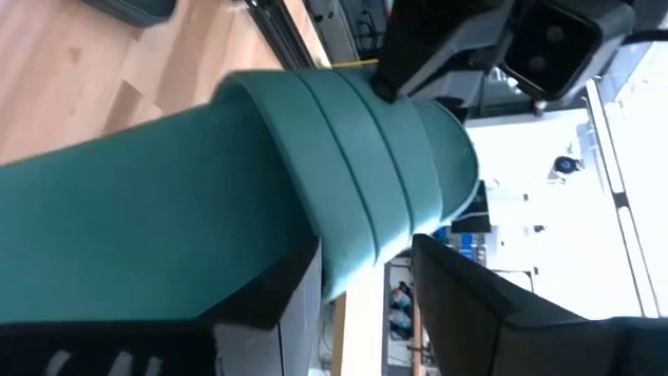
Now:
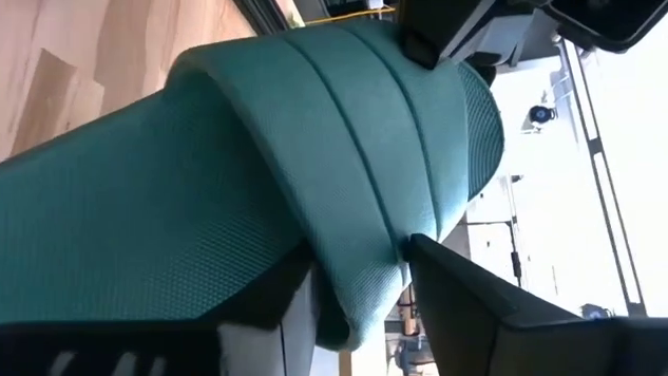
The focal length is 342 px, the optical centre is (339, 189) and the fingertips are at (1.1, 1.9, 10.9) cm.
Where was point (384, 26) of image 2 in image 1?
[364, 73]
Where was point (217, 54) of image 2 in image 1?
[251, 78]
